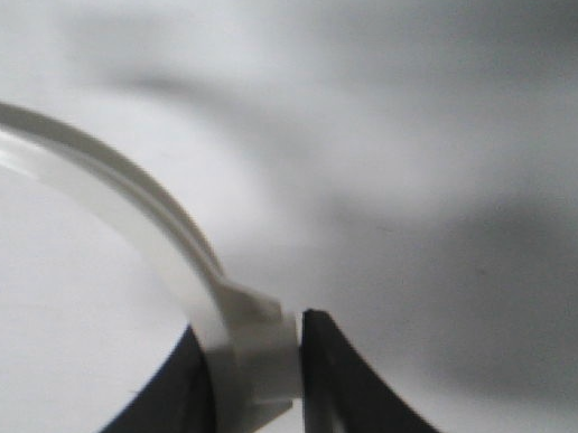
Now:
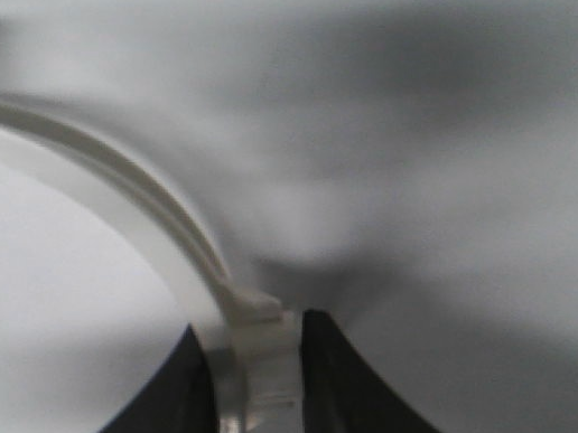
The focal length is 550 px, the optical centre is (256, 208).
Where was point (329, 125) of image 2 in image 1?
out of view
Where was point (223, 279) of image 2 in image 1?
moved
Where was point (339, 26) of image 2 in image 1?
out of view
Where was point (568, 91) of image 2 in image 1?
out of view
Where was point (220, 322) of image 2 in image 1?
moved
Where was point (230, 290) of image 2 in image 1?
moved
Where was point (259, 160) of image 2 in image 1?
out of view
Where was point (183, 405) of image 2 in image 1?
on the gripper
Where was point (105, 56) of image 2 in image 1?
out of view
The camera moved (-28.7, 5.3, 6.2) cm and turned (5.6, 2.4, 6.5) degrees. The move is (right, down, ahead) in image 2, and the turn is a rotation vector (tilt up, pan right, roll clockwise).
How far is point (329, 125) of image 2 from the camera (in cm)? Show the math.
Same point in image 1: out of view, so can't triangulate
Depth ≈ 11.9 cm
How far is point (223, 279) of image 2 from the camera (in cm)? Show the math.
Same point in image 1: it moved, so can't triangulate
Depth ≈ 10.6 cm
